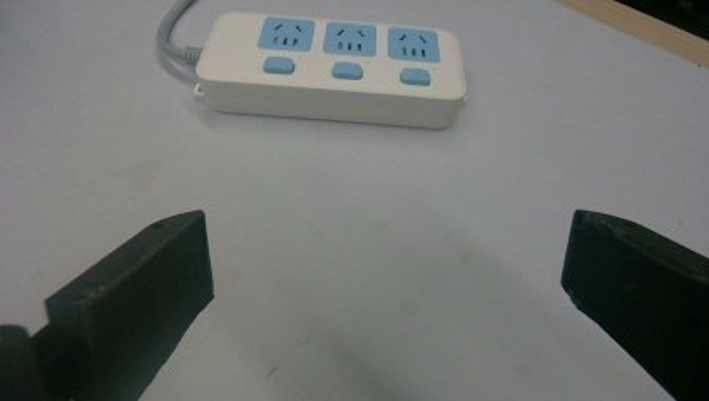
> Roughly how much farther back than pixel column 136, row 353 is pixel column 453, row 271?
[A] 209 mm [B] 126 mm
[B]
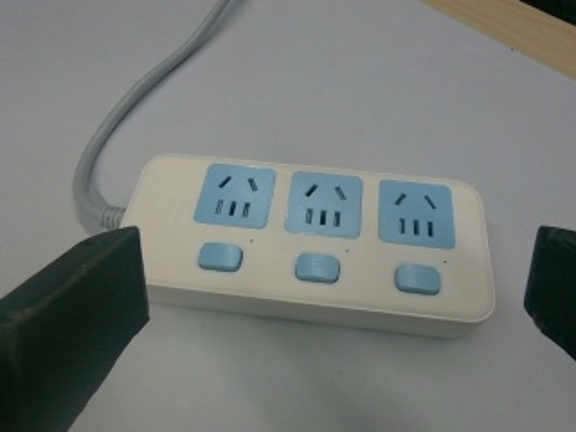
> Roughly how much farther back than pixel column 143, row 238 is pixel column 137, row 162?
[A] 108 mm [B] 60 mm
[B]
